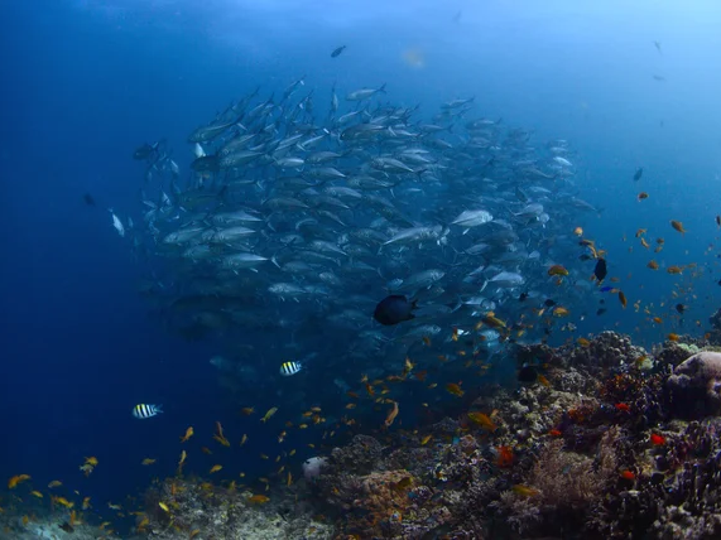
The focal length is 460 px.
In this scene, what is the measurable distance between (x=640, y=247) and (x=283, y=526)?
5831cm

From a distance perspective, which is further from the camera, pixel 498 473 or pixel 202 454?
pixel 202 454

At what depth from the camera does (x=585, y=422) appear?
4901 millimetres

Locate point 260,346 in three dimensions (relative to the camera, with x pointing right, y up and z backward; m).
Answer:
(-3.22, -2.46, -14.88)

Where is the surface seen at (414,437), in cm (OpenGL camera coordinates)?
(110, -340, -936)

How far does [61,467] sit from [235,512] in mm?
19137

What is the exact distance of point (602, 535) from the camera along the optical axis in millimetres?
3245

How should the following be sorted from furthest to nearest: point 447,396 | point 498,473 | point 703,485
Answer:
point 447,396 > point 498,473 > point 703,485

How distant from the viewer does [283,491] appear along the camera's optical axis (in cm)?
1066

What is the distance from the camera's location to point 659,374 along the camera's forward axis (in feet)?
17.2

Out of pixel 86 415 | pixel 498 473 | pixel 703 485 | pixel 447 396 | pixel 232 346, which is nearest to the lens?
pixel 703 485

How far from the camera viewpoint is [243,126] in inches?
519

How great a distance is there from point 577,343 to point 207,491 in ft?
26.7

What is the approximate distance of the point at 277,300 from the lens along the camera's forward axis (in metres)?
14.2

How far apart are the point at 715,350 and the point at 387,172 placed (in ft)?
23.3

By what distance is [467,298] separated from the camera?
1061 cm

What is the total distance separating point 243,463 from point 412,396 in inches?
260

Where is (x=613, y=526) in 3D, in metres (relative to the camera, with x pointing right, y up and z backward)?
(1.74, -1.77, -3.15)

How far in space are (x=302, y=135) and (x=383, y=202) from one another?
8.48ft

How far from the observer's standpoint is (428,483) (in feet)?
20.0

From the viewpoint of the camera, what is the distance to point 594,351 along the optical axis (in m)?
7.89

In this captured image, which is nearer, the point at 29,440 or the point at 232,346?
the point at 232,346

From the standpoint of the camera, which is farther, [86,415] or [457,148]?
[86,415]
